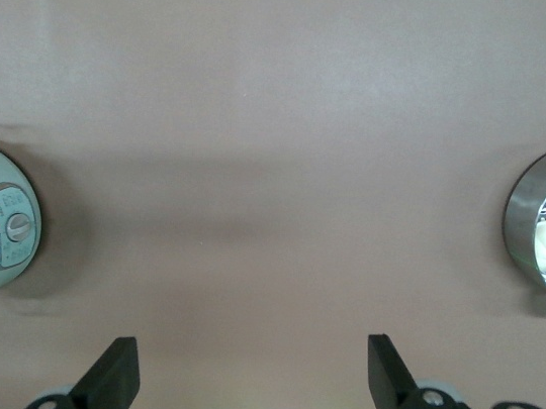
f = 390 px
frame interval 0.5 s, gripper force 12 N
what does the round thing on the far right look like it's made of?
It looks like shiny metal, possibly stainless steel.
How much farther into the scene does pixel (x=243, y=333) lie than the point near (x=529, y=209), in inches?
5.3 inches
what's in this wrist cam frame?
A mostly bare beige-grey surface with two black gripper fingers at the bottom, part of a pale green rounded object with a dial at the left edge, and part of a shiny silver round object at the right edge.
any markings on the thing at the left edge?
Yes, there's small, hard-to-read printing on the panel around its round knob.
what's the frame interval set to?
The frame interval is 0.5 s.
